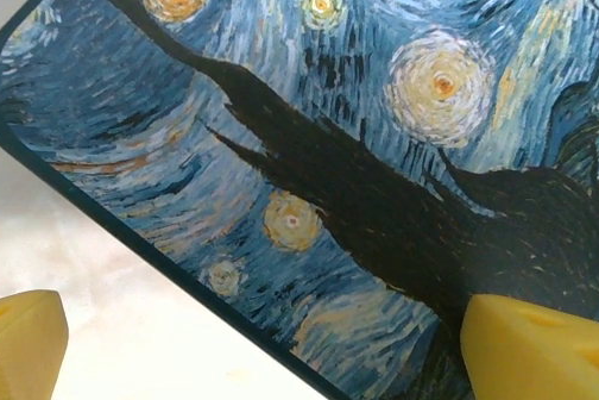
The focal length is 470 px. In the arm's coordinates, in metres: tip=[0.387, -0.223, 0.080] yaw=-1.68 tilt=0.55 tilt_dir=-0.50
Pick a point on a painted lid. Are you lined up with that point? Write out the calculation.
Painted lid: at (364, 95)
Going straight down, the gripper lands at: (264, 317)
Offset right in the image ≈ 0.017 m
Offset up in the image ≈ 0.044 m
Image right, in the arm's axes = (cos(yaw), sin(yaw)) = (cos(-1.68), sin(-1.68)) = (-0.109, -0.994)
Image up, in the arm's axes = (-sin(yaw), cos(yaw)) = (0.994, -0.109)
Move = offset right × image right + offset up × image up = 0.017 × (-0.109, -0.994) + 0.044 × (0.994, -0.109) = (0.042, -0.022) m
Target = tip + move = (0.387, -0.223) + (0.042, -0.022) = (0.429, -0.245) m
Distance to move = √(0.042² + (-0.022)²) = 0.047 m
Lined up (within 0.02 m)? 0.047 ≥ 0.02, so no
